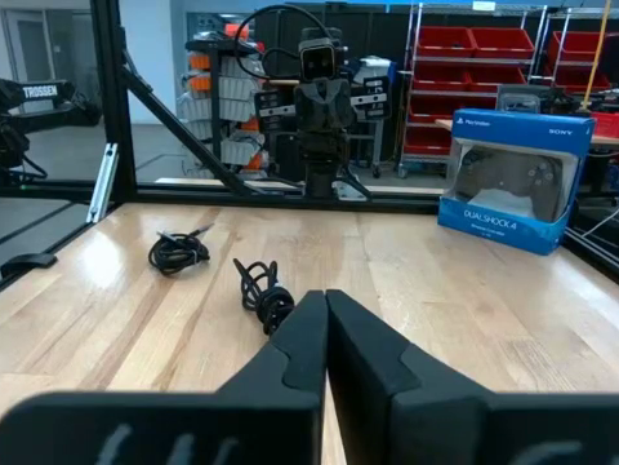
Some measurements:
In this image, the depth of the surface at 368,403 is roughly 0.068 m.
Out of the surface at 106,395 and the surface at 96,20, the one further from the camera is the surface at 96,20.
Looking at the surface at 194,288 and the surface at 604,373, the camera sits closer to the surface at 604,373.
Looking through the camera, the surface at 431,74 is about 4.190 m away.
Along the camera's viewing axis, the surface at 172,296 is 0.446 m out.
The actual distance between the surface at 96,20 and the surface at 368,403 is close to 0.769 m.
